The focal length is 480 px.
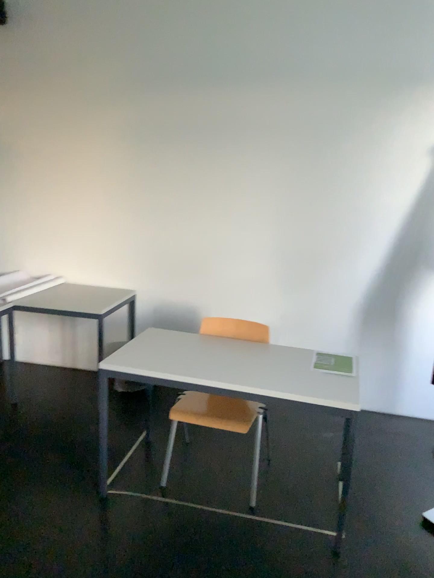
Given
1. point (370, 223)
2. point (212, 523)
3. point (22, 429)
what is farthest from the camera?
point (370, 223)

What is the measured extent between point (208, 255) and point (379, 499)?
6.29ft

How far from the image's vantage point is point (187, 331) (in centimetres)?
365

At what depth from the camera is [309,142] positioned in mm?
3221

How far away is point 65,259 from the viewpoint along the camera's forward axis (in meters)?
3.81

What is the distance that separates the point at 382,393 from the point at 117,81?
2927mm

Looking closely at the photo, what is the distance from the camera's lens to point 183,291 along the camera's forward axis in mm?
3637

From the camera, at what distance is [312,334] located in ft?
11.5

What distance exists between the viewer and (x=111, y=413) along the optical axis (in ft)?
10.1

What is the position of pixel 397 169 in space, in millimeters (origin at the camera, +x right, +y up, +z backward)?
(1186, 740, -3137)

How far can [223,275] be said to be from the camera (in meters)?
3.55

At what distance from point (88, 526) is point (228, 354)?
1.04 m

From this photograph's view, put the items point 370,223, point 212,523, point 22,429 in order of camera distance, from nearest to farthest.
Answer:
point 212,523 → point 22,429 → point 370,223

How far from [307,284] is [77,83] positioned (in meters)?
2.21

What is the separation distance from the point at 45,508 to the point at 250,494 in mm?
1018

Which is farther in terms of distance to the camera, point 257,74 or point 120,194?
point 120,194

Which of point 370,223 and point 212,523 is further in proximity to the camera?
point 370,223

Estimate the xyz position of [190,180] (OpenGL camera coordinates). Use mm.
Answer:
(-189, 734, -3455)

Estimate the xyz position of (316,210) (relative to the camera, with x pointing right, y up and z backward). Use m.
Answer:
(0.69, 0.50, -3.31)

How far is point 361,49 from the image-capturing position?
3.04m

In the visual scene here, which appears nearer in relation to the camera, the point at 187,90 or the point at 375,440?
the point at 375,440

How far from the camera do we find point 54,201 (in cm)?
372

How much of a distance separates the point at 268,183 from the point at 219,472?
1.90 metres
